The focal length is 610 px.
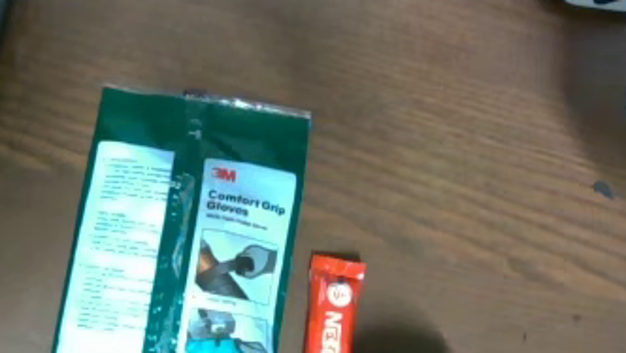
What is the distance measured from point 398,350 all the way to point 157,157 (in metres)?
0.192

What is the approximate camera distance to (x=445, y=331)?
1.315 ft

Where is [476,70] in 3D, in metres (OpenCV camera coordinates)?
(0.112, -0.074, 0.459)

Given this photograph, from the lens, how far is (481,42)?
18.36 inches

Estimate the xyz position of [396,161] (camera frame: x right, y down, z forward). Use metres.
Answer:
(0.054, -0.010, 0.426)

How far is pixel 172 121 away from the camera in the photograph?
391 mm

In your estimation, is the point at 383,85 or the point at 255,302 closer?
the point at 255,302

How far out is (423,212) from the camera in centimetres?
42.0

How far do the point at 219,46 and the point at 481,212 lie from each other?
208 mm

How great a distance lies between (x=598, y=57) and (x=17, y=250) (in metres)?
0.426

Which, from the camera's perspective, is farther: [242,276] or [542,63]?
[542,63]

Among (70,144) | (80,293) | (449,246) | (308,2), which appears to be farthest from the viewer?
(308,2)

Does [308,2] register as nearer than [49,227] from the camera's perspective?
No

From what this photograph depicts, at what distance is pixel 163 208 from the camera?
36.7 cm

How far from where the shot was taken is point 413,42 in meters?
0.454

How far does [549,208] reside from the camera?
44.1 centimetres

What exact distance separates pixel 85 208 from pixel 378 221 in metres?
0.187

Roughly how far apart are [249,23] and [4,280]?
0.777 feet

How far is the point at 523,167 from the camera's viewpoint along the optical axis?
0.445m

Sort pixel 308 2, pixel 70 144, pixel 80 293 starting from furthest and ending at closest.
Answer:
pixel 308 2
pixel 70 144
pixel 80 293

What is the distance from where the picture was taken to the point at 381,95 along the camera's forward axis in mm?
437

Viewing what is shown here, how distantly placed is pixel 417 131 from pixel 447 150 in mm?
24

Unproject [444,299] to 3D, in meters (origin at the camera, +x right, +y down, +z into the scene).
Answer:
(0.081, 0.078, 0.406)
